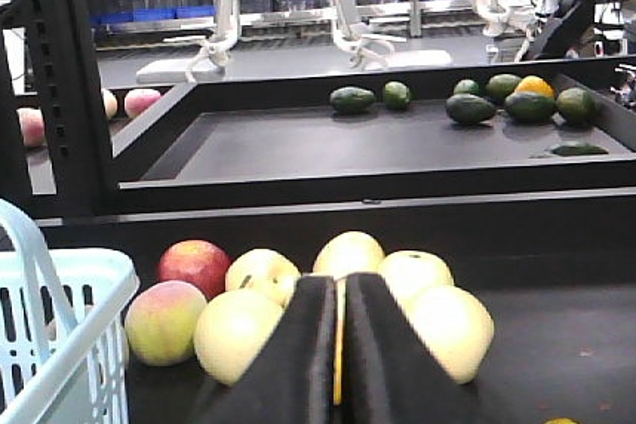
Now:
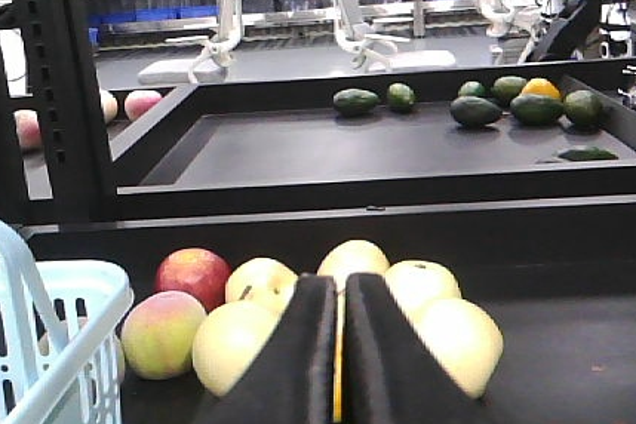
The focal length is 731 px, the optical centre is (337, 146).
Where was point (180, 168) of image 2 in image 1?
[180, 163]
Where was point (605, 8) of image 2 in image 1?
[599, 7]
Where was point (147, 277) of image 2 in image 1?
[150, 268]
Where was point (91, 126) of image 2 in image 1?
[93, 123]
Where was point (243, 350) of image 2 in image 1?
[244, 336]
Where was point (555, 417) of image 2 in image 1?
[544, 399]
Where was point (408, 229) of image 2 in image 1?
[403, 221]
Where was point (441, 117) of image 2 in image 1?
[436, 115]
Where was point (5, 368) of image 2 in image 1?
[13, 353]
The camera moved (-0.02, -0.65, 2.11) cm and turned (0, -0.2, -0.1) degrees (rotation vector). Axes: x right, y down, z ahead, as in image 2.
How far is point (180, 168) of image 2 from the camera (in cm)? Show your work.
Same point in image 1: (180, 163)
Lens distortion: small
Corrected for the turn = (180, 163) rotated by (0, 0.2, 0.1) degrees = (183, 163)
Shift in y = 163 - 168 = -5 px, too small to triangulate
Depth ≈ 122.5 cm
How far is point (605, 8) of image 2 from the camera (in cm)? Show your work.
Same point in image 1: (599, 7)
Lens distortion: small
Corrected for the turn = (599, 7) rotated by (0, 0.2, 0.1) degrees = (602, 7)
Shift in x = 602 - 605 = -3 px, too small to triangulate
Depth ≈ 235.0 cm
